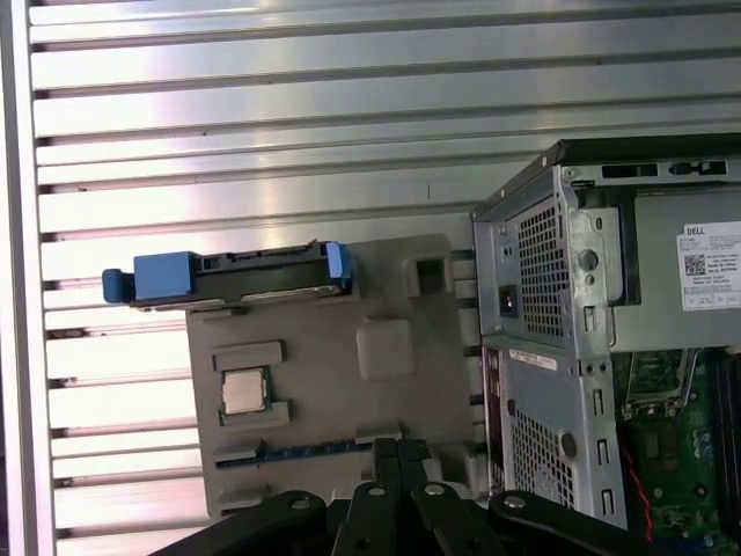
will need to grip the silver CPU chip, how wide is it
Around 0.033 meters.

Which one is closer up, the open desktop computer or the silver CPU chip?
The open desktop computer.

